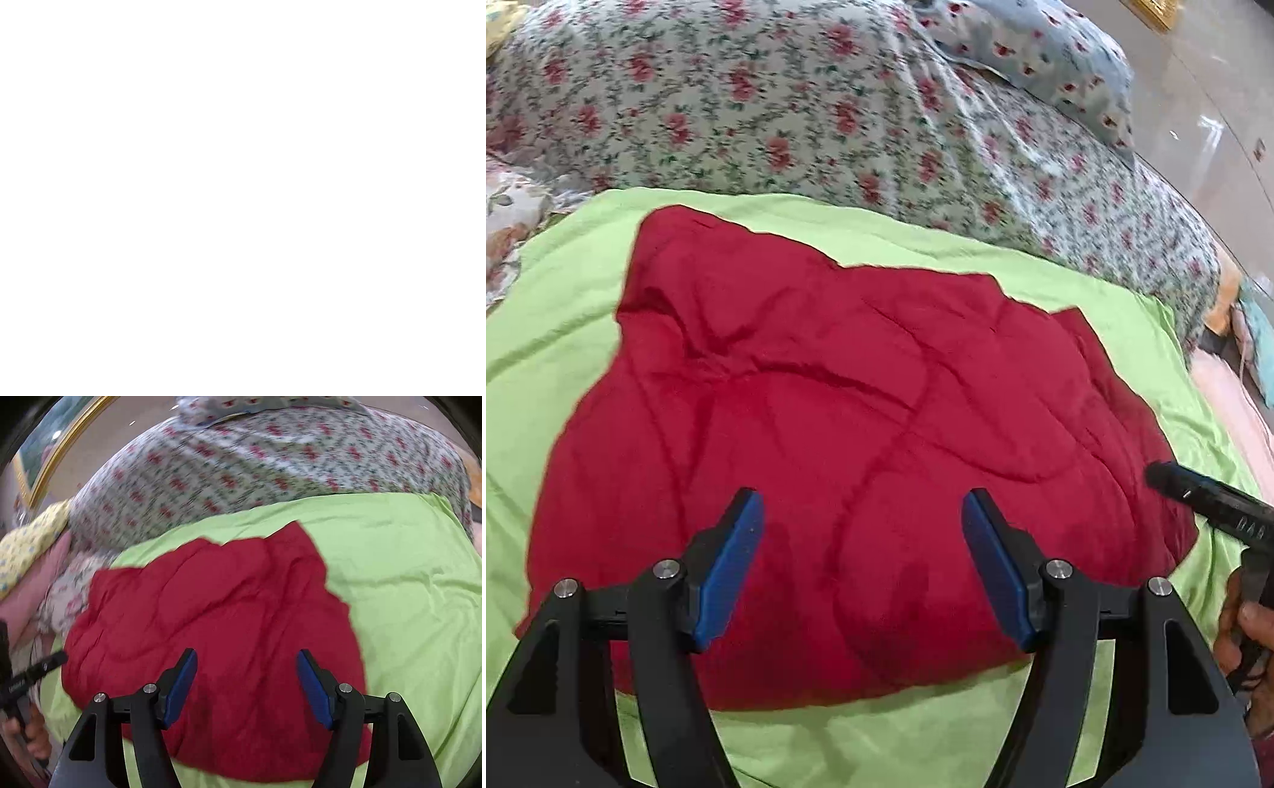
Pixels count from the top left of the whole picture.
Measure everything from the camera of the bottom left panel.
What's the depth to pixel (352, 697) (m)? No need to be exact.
The depth is 0.06 meters.
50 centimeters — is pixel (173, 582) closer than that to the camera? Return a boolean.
True
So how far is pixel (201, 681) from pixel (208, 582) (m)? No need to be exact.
Around 0.11 meters.
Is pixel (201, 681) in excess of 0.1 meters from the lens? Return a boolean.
True
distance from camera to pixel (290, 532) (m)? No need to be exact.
It's roughly 0.25 meters from the lens.
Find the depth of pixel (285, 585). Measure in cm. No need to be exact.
The depth is 19 centimeters.
